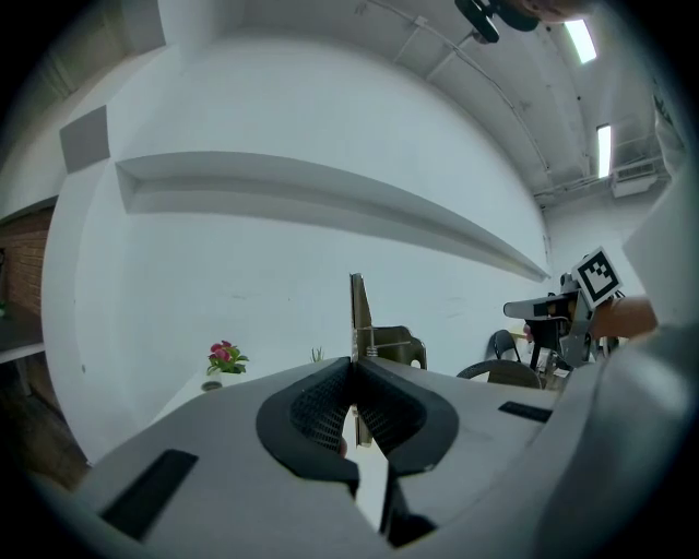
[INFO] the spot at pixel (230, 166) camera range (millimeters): 444
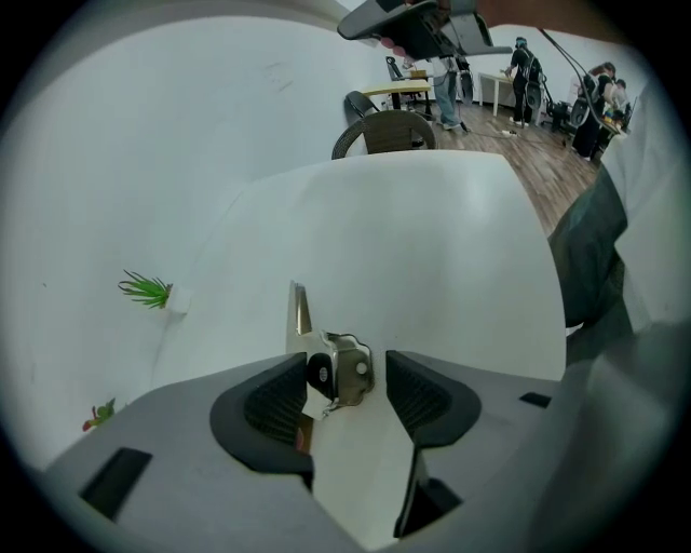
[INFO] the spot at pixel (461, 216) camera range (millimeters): 167
